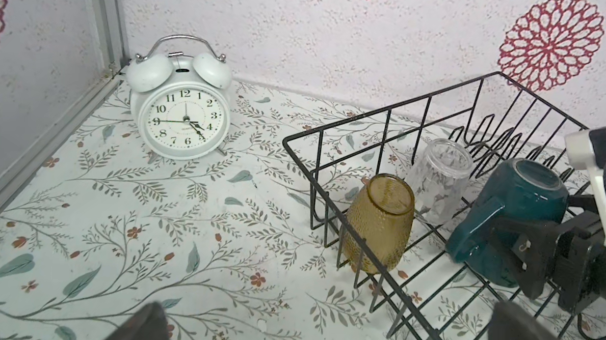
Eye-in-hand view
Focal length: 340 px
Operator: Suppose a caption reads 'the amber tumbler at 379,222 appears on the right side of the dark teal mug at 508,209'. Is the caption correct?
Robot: no
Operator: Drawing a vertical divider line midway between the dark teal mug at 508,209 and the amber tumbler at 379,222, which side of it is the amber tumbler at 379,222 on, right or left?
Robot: left
